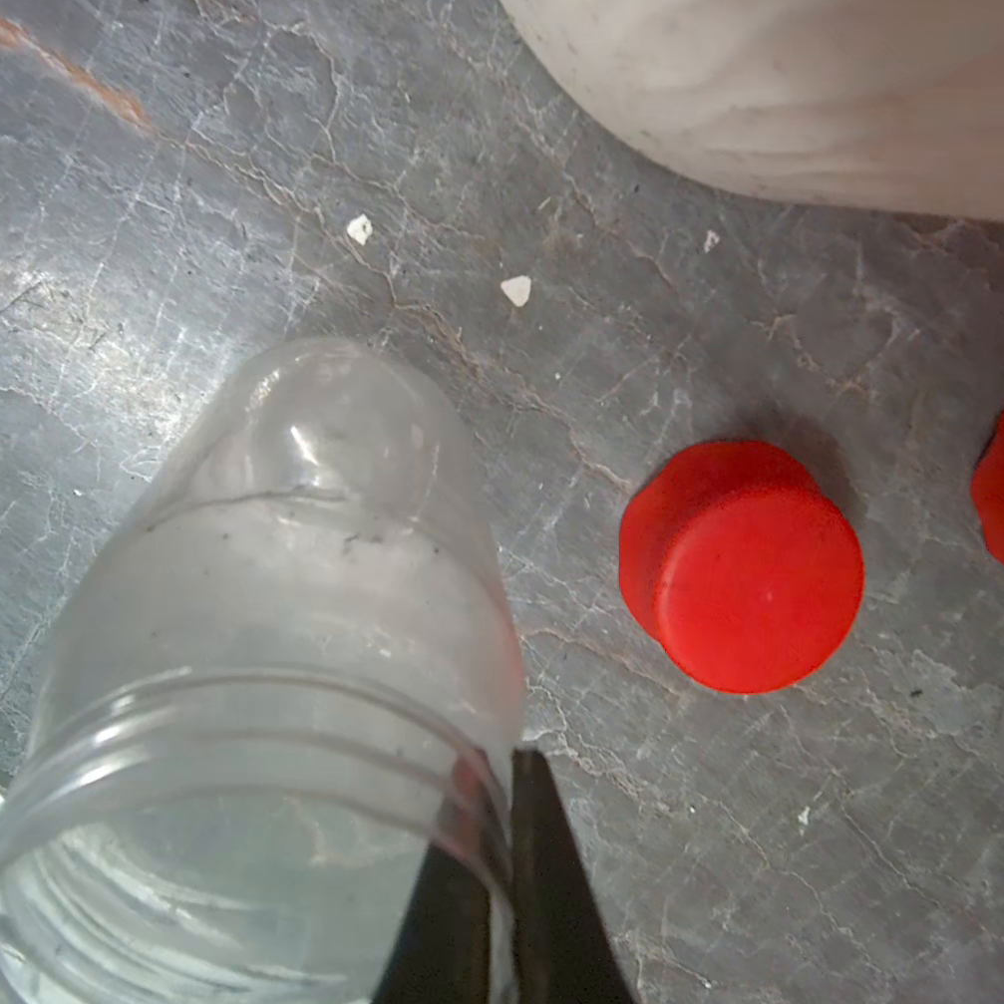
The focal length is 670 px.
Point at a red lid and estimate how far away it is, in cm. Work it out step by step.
Pixel: (738, 543)
Edges: (657, 476), (827, 658)
Span in the image = sqrt((827 - 657)**2 + (658 - 476)**2) = 249 px
Physical span ~ 7.2 cm
Depth = focal length * physical span / span in the image = 670 * 7.2 / 249 = 19.4 cm
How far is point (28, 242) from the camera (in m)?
0.188
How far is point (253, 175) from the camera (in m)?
0.188
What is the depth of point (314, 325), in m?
0.199
